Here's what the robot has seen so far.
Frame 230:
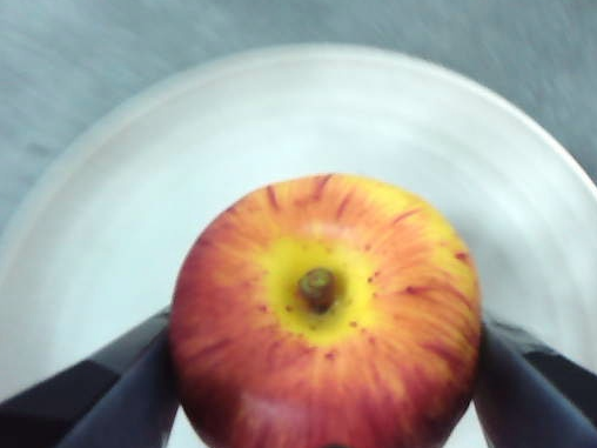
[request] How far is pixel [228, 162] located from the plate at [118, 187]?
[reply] Approximately 4.5 centimetres.
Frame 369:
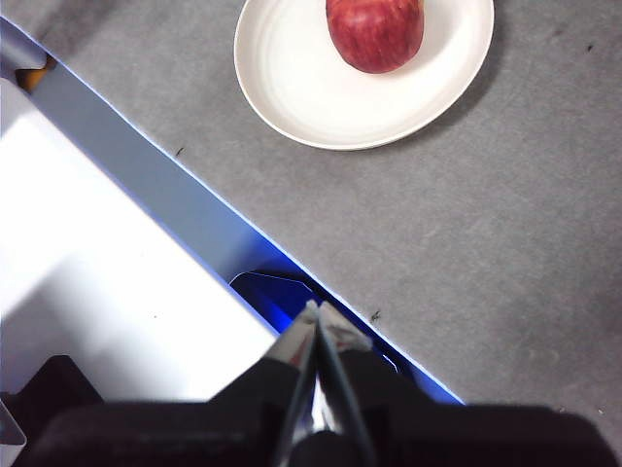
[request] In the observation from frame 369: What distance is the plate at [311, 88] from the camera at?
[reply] Approximately 36.4 centimetres.
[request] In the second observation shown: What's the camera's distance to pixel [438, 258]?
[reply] Approximately 31.0 centimetres.
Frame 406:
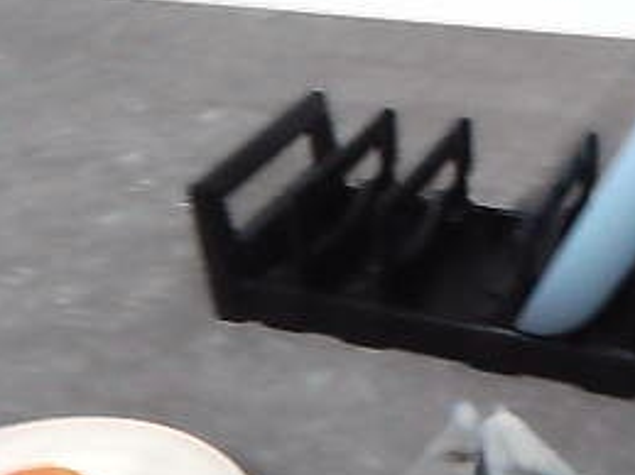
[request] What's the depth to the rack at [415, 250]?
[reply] Approximately 57.1 centimetres.
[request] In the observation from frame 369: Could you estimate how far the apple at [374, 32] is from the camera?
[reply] Approximately 29.6 centimetres.
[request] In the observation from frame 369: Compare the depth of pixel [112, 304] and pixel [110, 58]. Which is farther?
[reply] Pixel [110, 58].
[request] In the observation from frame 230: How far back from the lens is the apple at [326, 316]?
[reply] Approximately 10.1 centimetres.
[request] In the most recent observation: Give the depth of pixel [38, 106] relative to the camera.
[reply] Approximately 85.5 centimetres.
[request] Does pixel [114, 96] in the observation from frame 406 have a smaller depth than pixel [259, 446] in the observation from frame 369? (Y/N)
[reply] N.
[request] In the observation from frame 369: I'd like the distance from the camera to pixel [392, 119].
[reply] Approximately 33.8 centimetres.
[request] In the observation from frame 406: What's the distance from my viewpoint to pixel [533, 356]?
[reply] Approximately 49.4 centimetres.
